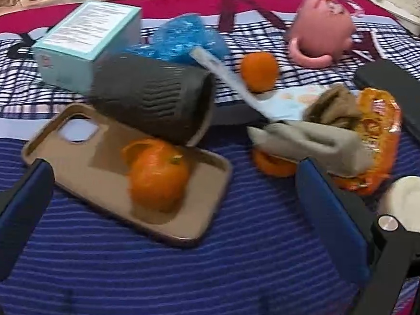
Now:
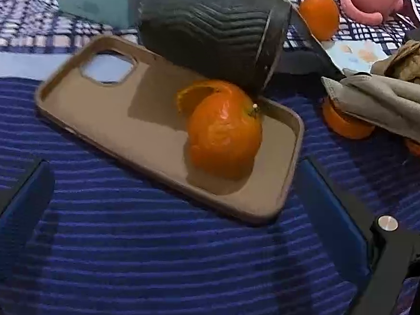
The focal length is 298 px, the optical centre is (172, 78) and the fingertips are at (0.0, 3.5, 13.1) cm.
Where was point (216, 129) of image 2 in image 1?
[146, 175]
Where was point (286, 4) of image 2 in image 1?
[206, 72]
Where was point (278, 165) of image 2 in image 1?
[205, 201]
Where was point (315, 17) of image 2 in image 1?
[251, 73]
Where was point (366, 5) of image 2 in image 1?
[315, 49]
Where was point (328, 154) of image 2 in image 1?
[256, 190]
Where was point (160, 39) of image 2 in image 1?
[108, 109]
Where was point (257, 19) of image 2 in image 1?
[173, 90]
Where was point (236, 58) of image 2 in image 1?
[158, 121]
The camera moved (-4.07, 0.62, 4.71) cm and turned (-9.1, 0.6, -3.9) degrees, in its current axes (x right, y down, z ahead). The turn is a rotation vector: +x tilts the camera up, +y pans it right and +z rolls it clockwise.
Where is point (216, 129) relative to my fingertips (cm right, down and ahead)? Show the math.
Match in image 1: (146, 175)
Lens distortion: small
Without the rotation = (146, 175) rotated by (9.1, -0.6, 3.9) degrees = (139, 123)
Shift in x = 139 - 216 = -77 px
Pixels from centre = 139 - 172 = -33 px
Depth = (focal length · move right - pixels from centre · move ahead) / shift = (298 · (-4.07) - (-33) · 4.71) / (-77) = (-1212.86 - (-155.43)) / (-77) = -1057.43 / (-77) = 13.7 cm
Right of the camera = (x - centre x) · depth / focal length = (216 - 172) · 13.7 / 298 = 2.0 cm
Down from the camera = (y - centre y) · depth / focal length = (129 - 78) · 13.7 / 298 = 2.3 cm
From the fingertips = (right, down, depth) - fingertips = (2.0, 2.3, 13.7) - (0.0, 3.5, 13.1) = (2.0, -1.2, 0.6) cm
If I closed now, would that point be between the fingertips? maybe
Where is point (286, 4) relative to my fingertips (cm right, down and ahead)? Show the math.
Match in image 1: (206, 72)
Lens distortion: too large to triangulate
Depth by eye ≈ 14.7 cm
Right of the camera ≈ 6.1 cm
Down from the camera ≈ -3.9 cm
From the fingertips = (right, down, depth) - fingertips = (6.1, -3.9, 14.7) - (0.0, 3.5, 13.1) = (6.1, -7.4, 1.6) cm
If I closed now, would that point be between the fingertips? no
